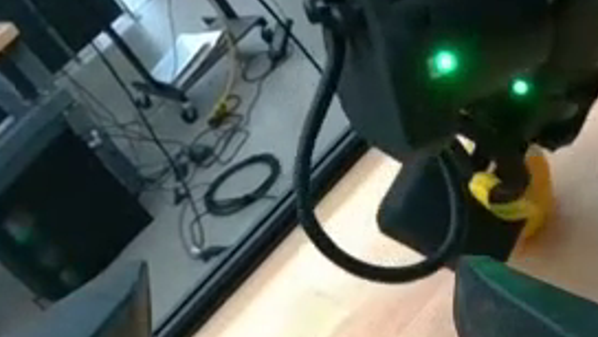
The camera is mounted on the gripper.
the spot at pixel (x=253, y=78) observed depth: 3.25 meters
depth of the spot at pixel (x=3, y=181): 2.46 meters
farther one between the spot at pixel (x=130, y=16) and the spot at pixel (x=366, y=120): The spot at pixel (x=130, y=16)
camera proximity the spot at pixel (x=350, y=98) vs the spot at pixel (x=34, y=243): The spot at pixel (x=350, y=98)
